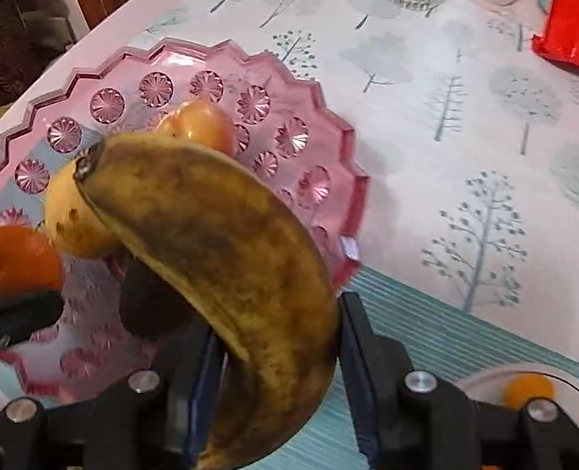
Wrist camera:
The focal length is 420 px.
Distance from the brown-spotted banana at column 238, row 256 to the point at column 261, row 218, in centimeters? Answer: 1.0
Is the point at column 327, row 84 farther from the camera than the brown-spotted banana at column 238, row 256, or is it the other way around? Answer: point at column 327, row 84
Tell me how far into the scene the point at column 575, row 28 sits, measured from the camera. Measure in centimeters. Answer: 32.7
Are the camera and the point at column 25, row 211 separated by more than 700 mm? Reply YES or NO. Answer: NO
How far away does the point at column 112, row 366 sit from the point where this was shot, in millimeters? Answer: 220
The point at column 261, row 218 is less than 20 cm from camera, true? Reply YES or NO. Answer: YES
